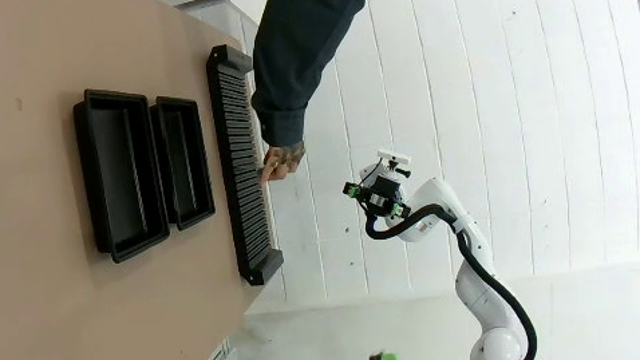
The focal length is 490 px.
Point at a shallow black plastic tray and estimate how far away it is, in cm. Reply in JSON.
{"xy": [113, 121], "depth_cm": 57.2}
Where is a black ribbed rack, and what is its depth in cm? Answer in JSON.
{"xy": [259, 261], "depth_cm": 101.1}
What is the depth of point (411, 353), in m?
2.034
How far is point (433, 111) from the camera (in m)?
1.934
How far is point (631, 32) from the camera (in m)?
1.596
